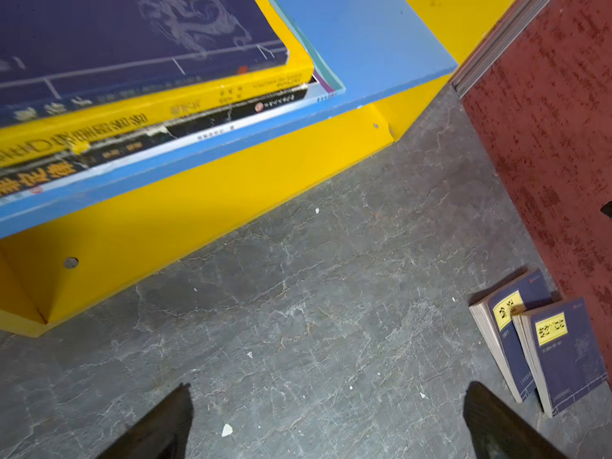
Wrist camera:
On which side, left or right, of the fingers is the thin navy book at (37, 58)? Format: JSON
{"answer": "left"}
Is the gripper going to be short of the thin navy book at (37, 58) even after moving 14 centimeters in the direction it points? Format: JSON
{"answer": false}
